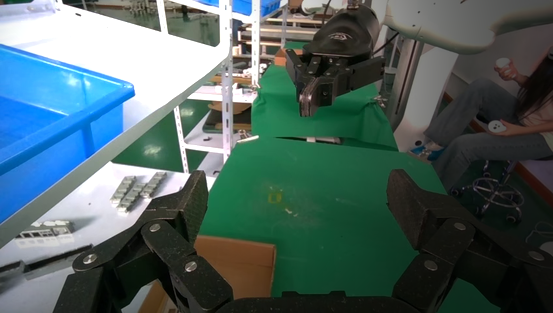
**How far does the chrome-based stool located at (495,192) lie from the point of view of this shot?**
That's 193.2 cm.

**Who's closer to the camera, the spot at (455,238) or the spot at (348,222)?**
Closer: the spot at (455,238)

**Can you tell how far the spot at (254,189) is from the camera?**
Maybe 71.6 cm.

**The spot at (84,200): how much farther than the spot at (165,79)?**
Around 25.5 cm, I think.

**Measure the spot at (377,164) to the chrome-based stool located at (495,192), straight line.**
~161.8 cm

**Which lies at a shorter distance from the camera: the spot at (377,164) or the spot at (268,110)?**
The spot at (377,164) is closest.

